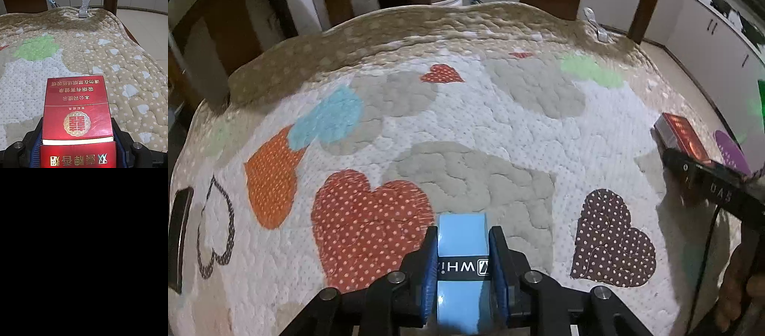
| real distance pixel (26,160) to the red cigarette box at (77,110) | 2.2 inches |
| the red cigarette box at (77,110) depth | 4.1 inches |
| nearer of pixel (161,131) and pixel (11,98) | Pixel (161,131) |
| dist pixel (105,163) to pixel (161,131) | 2.7 inches |
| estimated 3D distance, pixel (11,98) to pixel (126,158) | 5.5 inches |
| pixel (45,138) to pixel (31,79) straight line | 3.6 inches |
